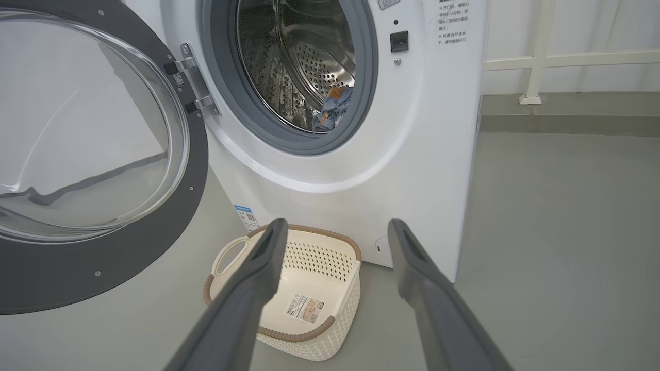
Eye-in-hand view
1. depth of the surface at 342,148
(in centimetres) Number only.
43.1
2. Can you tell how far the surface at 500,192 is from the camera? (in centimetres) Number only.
63.2
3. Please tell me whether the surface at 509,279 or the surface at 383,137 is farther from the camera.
surface at 509,279
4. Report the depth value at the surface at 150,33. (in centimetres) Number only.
39.8
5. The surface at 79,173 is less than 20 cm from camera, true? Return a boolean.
false
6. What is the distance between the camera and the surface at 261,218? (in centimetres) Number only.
65.2
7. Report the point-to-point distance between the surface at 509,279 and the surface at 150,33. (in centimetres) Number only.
75.4
